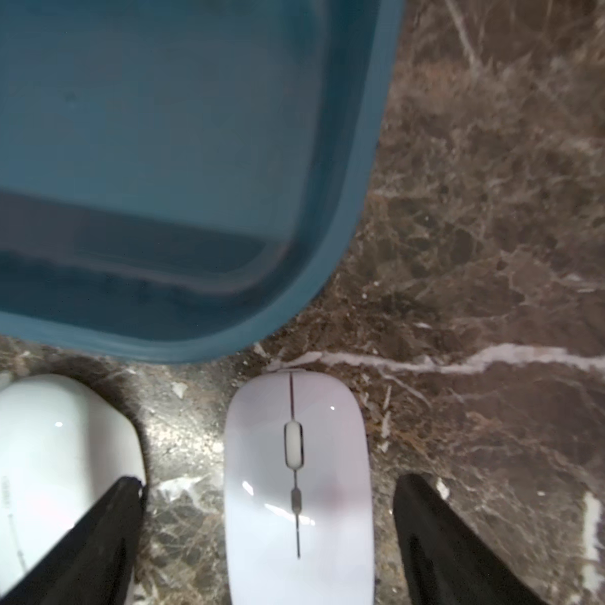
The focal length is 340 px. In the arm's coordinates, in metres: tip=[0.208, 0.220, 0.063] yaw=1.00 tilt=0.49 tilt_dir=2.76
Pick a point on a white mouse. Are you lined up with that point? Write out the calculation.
White mouse: pixel (299, 522)
Going straight down, the gripper lands at: (274, 445)
Gap right in the image ~ 0.009 m
Gap up in the image ~ -0.024 m
Image right, in the arm's axes = (cos(yaw), sin(yaw)) = (cos(1.00), sin(1.00)) = (0.540, 0.841)
Image up, in the arm's axes = (-sin(yaw), cos(yaw)) = (-0.841, 0.540)
Move = gap right * image right + gap up * image up = 0.009 * (0.540, 0.841) + (-0.024) * (-0.841, 0.540) = (0.025, -0.005) m
New position = tip + move = (0.208, 0.220) + (0.025, -0.005) = (0.233, 0.215) m
Length of the move = sqrt(0.025**2 + (-0.005)**2) = 0.025 m
Lined up (within 0.02 m)? 0.025 >= 0.02, so no
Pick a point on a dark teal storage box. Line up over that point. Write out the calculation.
Dark teal storage box: pixel (134, 219)
Going straight down, the gripper lands at: (274, 445)
Gap right in the image ~ -0.062 m
Gap up in the image ~ 0.086 m
Image right, in the arm's axes = (cos(yaw), sin(yaw)) = (cos(1.00), sin(1.00)) = (0.540, 0.841)
Image up, in the arm's axes = (-sin(yaw), cos(yaw)) = (-0.841, 0.540)
Move = gap right * image right + gap up * image up = -0.062 * (0.540, 0.841) + 0.086 * (-0.841, 0.540) = (-0.106, -0.006) m
New position = tip + move = (0.208, 0.220) + (-0.106, -0.006) = (0.102, 0.214) m
Length of the move = sqrt((-0.106)**2 + (-0.006)**2) = 0.106 m
Lined up before moving (within 0.02 m)? 0.106 >= 0.02, so no
